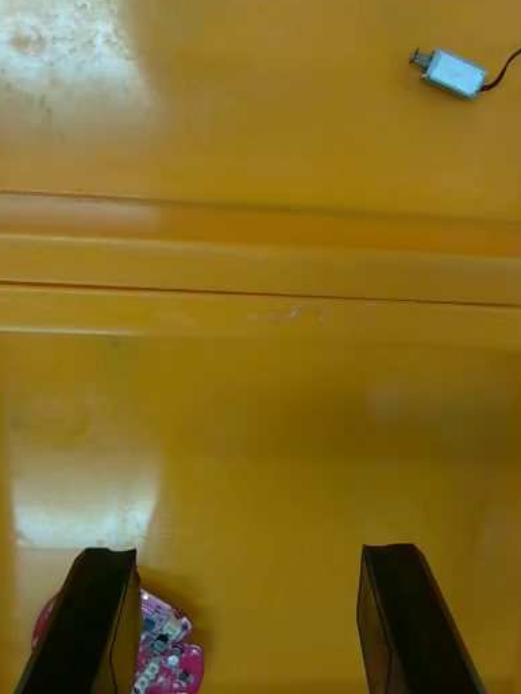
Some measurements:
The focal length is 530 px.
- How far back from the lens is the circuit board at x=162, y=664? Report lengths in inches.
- 11.1 inches
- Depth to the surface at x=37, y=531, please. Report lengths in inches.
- 10.4 inches
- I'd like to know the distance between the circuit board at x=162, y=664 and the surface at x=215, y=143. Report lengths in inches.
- 10.2 inches
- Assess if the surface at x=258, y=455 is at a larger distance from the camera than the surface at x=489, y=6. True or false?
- True
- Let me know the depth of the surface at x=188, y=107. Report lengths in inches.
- 7.9 inches
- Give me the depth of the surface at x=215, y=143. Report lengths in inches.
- 8.1 inches
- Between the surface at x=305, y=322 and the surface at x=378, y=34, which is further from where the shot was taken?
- The surface at x=378, y=34
